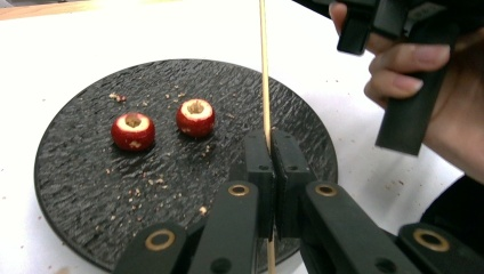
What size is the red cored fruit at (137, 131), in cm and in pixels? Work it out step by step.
Actual size ≈ 2.8 cm
Endpoints: (111, 131), (154, 131)
Apparent size = 154 - 111 = 43 px
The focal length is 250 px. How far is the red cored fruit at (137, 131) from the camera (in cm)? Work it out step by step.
Distance = focal length · actual size / apparent size = 250 · 2.8 / 43 = 16.3 cm
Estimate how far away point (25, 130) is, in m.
0.190
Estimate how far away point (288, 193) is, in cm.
7.5
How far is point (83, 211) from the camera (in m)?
0.135
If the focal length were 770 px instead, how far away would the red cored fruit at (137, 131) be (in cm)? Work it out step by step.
Distance = focal length · actual size / apparent size = 770 · 2.8 / 43 = 50.1 cm
